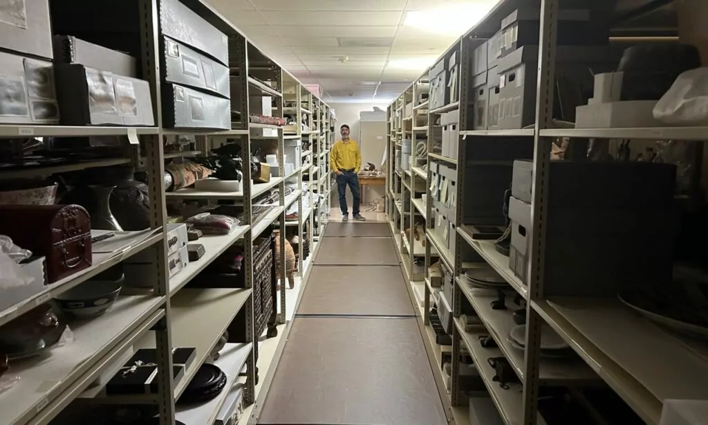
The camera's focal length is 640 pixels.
closest to lens, the white cardboard box @ (617, 115) or the black ceramic bowl @ (89, 298): the white cardboard box
camera range to the clear plastic bag @ (213, 223): 3.11 m
sensor-to-white plate @ (545, 338) distance: 2.50 m
